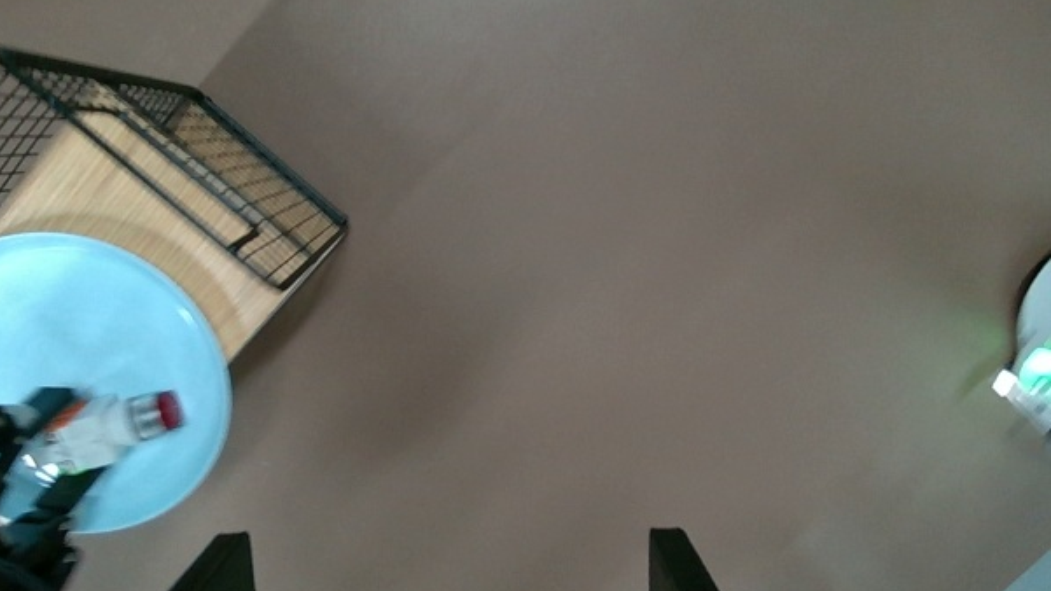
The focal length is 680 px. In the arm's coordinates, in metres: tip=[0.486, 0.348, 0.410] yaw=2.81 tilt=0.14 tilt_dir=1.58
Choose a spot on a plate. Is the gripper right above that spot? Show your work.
Plate: pixel (34, 310)
Going straight down, the gripper lands at: (454, 245)
Error right in the picture ≈ -0.243 m
Error up in the picture ≈ -0.002 m
Picture right, in the arm's axes = (cos(yaw), sin(yaw)) = (cos(2.81), sin(2.81)) = (-0.946, 0.326)
Picture up, in the arm's axes = (-sin(yaw), cos(yaw)) = (-0.326, -0.946)
Move = error right × picture right + error up × picture up = -0.243 × (-0.946, 0.326) + (-0.002) × (-0.326, -0.946) = (0.231, -0.077) m
New position = tip + move = (0.486, 0.348) + (0.231, -0.077) = (0.717, 0.271) m
Length of the move = √(0.231² + (-0.077)²) = 0.243 m
Lined up (within 0.02 m)? 0.243 ≥ 0.02, so no
